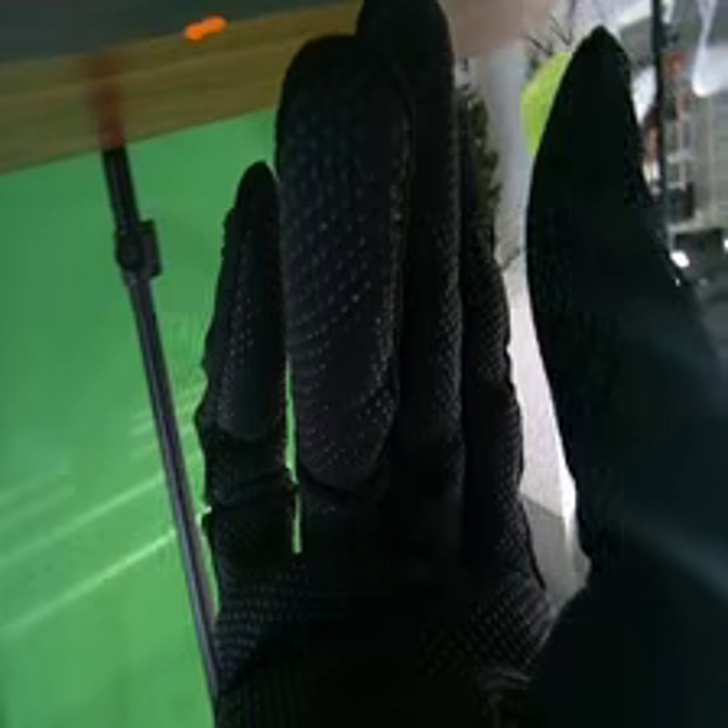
**Question:** nearer the camera? the point at (79, 53) or the point at (518, 206)
**Answer:** point at (79, 53)

**Question:** Depth estimate for the point at (30, 684), please. (Unit: cm) Number only.
**Answer:** 102.4

**Question:** At what distance from the camera does the point at (196, 112) appear (cm)? Number only.
**Answer:** 33.6

**Question:** Check whether the distance from the camera to the point at (180, 271) exceeds 210 cm.
**Answer:** no

